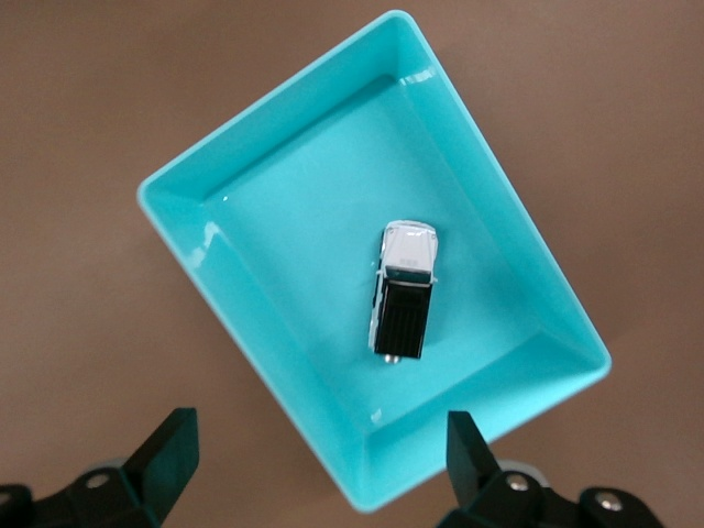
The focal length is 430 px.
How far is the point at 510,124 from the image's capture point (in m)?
0.41

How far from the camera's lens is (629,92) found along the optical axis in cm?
40.3

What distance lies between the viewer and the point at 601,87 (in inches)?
15.84

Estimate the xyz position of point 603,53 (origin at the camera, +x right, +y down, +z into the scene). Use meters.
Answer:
(0.235, -0.201, 0.399)

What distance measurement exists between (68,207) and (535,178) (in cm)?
46.2

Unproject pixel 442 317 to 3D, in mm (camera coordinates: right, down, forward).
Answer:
(90, 53, 436)

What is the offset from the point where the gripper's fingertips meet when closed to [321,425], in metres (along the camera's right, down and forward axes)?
(-0.019, 0.083, 0.217)

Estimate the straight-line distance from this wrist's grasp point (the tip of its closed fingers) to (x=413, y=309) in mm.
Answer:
227

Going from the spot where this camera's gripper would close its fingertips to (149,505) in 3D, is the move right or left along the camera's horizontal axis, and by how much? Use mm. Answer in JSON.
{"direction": "left", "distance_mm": 45}

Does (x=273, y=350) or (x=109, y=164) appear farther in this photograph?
(x=109, y=164)

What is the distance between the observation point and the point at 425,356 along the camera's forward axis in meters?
0.44

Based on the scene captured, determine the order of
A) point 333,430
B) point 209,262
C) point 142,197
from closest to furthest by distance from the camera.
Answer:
point 142,197 → point 209,262 → point 333,430

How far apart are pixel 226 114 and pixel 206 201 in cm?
8.6

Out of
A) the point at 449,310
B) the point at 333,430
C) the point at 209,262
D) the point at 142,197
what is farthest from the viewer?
the point at 449,310

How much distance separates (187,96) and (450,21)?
260mm

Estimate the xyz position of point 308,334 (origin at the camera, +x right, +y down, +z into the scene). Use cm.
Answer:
(-4.7, 7.1, 43.9)

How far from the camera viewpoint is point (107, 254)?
0.43 m

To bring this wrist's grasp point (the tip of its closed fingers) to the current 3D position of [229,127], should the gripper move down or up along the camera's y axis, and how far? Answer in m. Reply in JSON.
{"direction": "up", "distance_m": 0.162}

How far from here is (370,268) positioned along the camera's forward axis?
429mm

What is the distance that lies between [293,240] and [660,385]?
0.41m

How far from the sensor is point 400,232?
0.40 m

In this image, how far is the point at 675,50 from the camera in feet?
1.31

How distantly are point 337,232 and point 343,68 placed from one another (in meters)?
0.15

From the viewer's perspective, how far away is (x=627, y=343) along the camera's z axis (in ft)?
1.42

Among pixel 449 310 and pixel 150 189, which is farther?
pixel 449 310

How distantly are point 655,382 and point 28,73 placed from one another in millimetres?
697

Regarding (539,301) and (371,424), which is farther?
(371,424)
